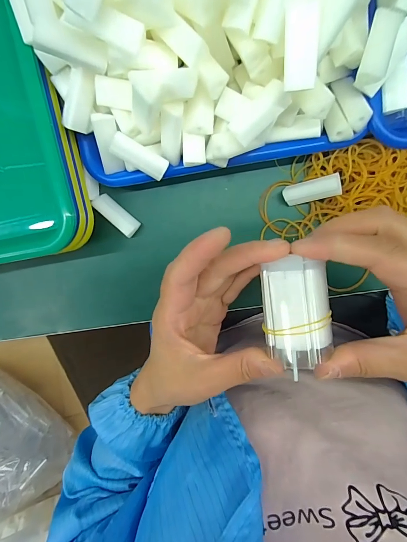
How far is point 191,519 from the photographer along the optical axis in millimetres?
184

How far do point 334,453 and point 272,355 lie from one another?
0.093 meters

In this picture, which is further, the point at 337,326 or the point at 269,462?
the point at 337,326

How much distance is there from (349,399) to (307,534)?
10.1 cm

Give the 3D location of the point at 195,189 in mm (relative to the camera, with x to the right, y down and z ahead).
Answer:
(-7, -78, 291)

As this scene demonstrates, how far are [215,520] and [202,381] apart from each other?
0.081m

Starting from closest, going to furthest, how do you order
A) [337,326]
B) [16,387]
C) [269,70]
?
[269,70], [337,326], [16,387]

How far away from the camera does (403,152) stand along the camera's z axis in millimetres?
246

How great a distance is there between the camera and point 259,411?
0.249 meters

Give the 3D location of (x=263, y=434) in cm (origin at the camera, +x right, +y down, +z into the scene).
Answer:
(4.6, 12.5, 23.1)

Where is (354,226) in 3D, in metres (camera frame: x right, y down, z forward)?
(0.082, -0.024, 0.166)

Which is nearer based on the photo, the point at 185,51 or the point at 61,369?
the point at 185,51

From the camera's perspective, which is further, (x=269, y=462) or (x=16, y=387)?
(x=16, y=387)

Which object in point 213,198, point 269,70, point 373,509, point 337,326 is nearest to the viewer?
point 373,509

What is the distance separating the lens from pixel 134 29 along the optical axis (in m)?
0.185

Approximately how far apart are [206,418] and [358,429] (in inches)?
4.40

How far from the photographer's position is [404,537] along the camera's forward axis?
16.7cm

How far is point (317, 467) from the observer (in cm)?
20.7

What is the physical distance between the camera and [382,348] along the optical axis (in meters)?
0.171

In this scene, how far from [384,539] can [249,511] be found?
0.247 feet

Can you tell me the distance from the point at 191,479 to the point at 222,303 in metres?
0.119

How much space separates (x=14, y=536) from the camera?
452 millimetres

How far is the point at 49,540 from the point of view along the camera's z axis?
0.891 feet
